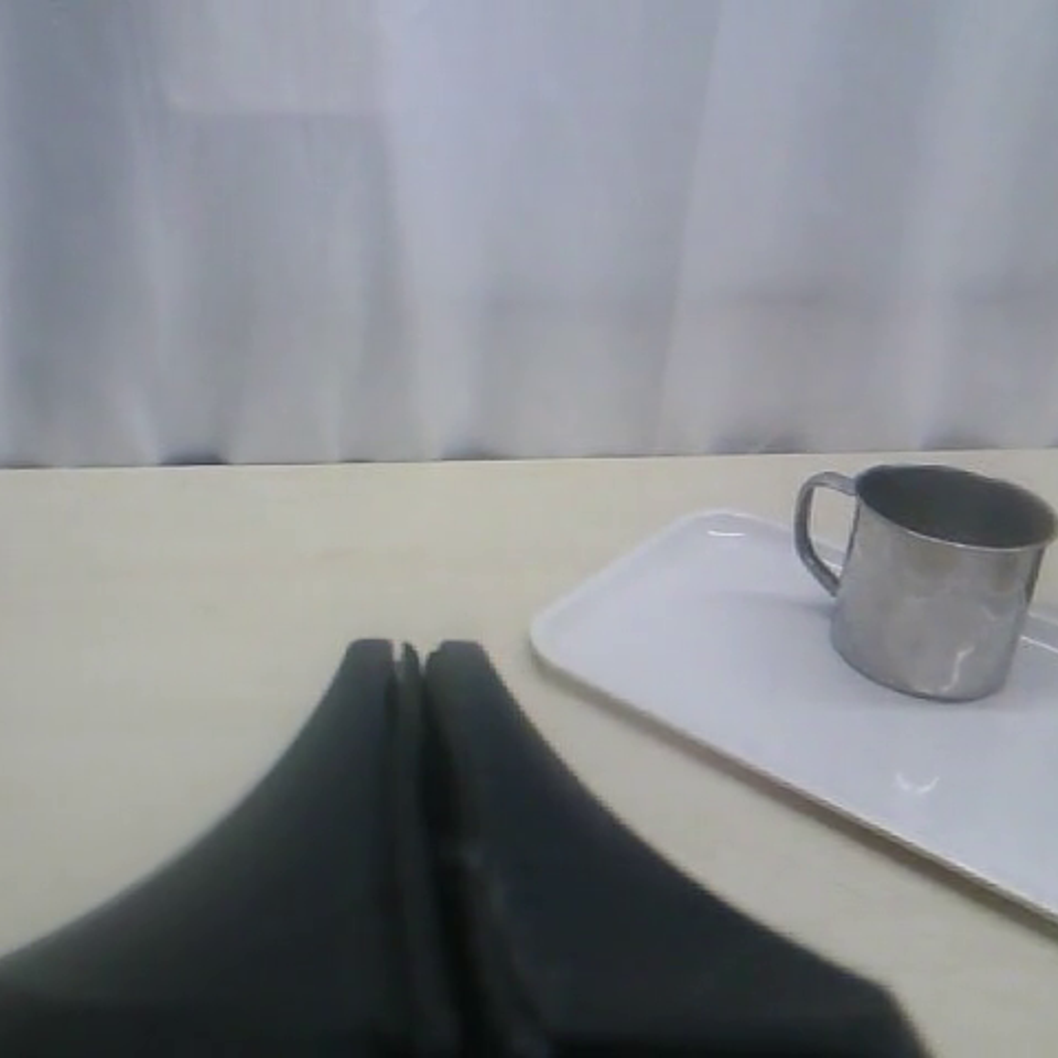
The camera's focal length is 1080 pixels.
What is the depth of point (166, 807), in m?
0.429
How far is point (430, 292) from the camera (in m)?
0.669
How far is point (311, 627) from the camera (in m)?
0.546
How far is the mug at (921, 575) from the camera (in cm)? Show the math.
Actual size ≈ 11.3 cm
Edges: (794, 533), (1026, 611)
Size in the image = √((1026 − 794)² + (611 − 533)²) = 245 px
Distance = focal length × actual size ÷ size in the image = 1080 × 11.3 ÷ 245 = 49.8 cm
